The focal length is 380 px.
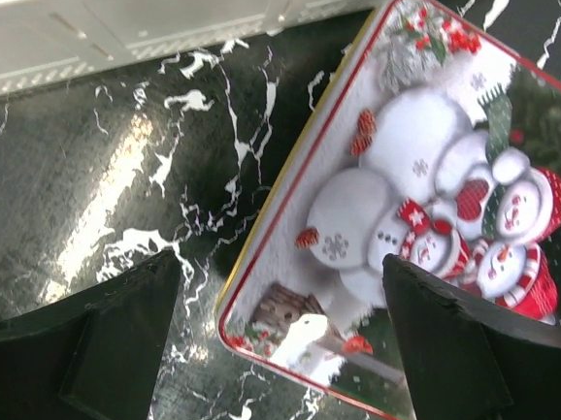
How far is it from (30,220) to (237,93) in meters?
0.123

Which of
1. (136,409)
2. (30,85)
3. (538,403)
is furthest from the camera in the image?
(30,85)

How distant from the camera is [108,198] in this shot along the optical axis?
195 millimetres

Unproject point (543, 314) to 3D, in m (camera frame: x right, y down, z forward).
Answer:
(0.123, 0.049, 0.172)

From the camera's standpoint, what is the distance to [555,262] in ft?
0.553

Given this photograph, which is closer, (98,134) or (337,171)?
(337,171)

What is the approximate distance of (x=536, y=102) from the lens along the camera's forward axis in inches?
6.06

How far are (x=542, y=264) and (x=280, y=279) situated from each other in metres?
0.120

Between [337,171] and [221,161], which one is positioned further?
[221,161]

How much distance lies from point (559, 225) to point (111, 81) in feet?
0.723

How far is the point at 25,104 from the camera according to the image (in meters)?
0.182

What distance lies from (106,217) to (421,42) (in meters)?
0.170

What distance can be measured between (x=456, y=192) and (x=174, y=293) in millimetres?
122

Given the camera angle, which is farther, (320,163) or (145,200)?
(145,200)

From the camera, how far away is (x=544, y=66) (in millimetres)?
222

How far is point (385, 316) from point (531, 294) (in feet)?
0.230

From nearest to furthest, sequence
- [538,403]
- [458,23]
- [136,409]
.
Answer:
[538,403], [136,409], [458,23]

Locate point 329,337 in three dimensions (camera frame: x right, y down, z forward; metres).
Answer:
(0.021, 0.055, 0.163)

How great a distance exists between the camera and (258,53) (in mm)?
195

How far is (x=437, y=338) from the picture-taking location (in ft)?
0.329

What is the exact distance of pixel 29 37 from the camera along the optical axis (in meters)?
0.125

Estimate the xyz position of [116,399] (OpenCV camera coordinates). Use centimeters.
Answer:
(-4.1, 4.8, 9.5)

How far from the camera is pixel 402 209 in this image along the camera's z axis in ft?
0.513
